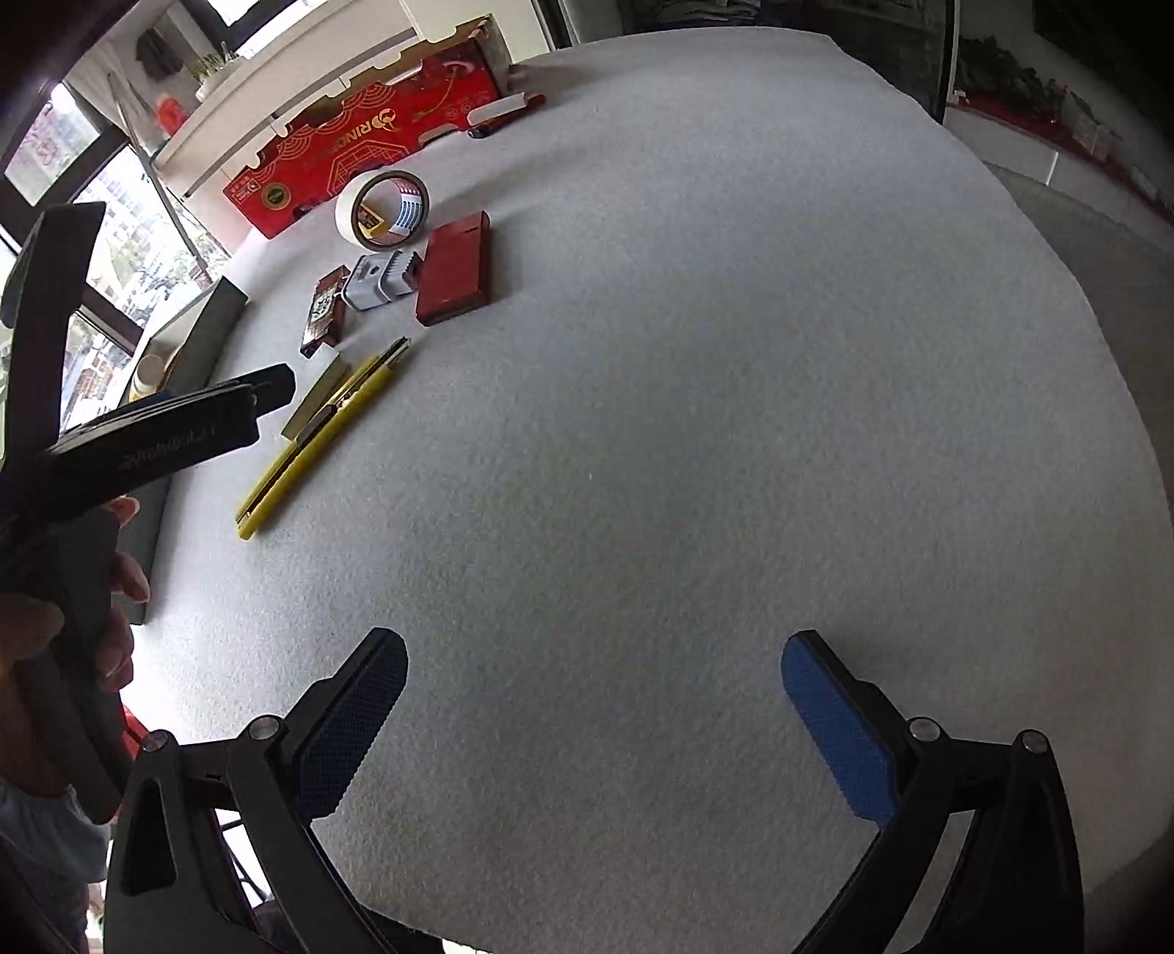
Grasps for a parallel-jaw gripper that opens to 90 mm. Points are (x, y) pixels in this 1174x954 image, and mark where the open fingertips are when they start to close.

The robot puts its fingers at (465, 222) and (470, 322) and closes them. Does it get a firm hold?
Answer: Yes

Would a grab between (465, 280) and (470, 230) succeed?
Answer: No

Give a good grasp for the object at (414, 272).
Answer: [[350, 327], [501, 273]]

